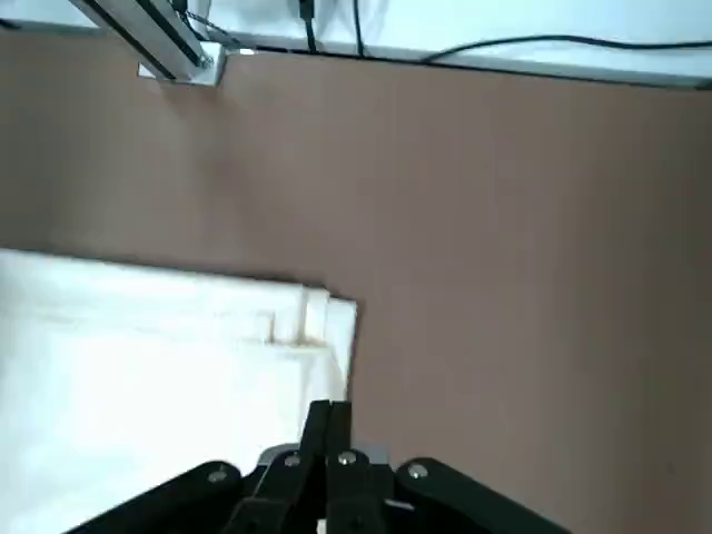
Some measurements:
**Question:** How far back from the lens is the rail located at (179, 61)?
(A) 564 mm (B) 249 mm (C) 375 mm
**Answer:** C

**Question:** I'm wondering how far the rail located at (179, 61) is from the spot at (531, 514).
(A) 1456 mm (B) 778 mm (C) 2724 mm (D) 416 mm
**Answer:** D

**Question:** For the log: distance between the spot at (649, 86) and the tablecloth located at (146, 379)?
(A) 499 mm (B) 2216 mm (C) 1051 mm
**Answer:** A

**Question:** Work out how far the spot at (564, 86) is from the camera's viewpoint.
(A) 364 mm (B) 214 mm
**Answer:** A

**Question:** Guess how far the tablecloth located at (146, 379) is from the lens.
(A) 793 mm (B) 1154 mm (C) 375 mm (D) 545 mm
**Answer:** C

